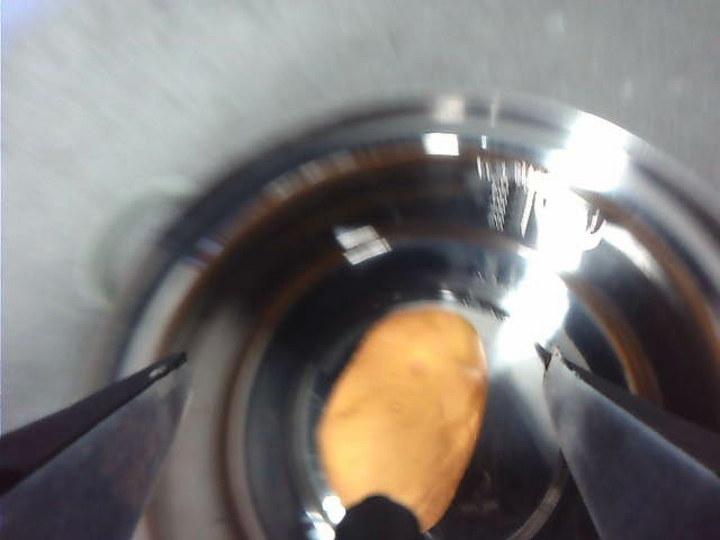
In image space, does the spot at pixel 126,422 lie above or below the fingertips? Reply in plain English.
In the image, the spot at pixel 126,422 is below the fingertips.
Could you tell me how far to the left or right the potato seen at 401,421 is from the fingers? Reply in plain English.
The left-right offset of the potato seen at 401,421 with respect to the end effector is 1.1 centimetres to the right.
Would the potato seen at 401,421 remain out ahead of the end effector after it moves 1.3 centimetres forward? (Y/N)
Y.
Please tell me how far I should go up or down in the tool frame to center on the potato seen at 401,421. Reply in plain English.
For the arm to point straight at the potato seen at 401,421, its up/down shift in the gripper's own frame is 4.3 centimetres down.
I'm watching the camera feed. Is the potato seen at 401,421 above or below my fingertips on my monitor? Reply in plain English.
In the photo, the potato seen at 401,421 is below the fingertips.
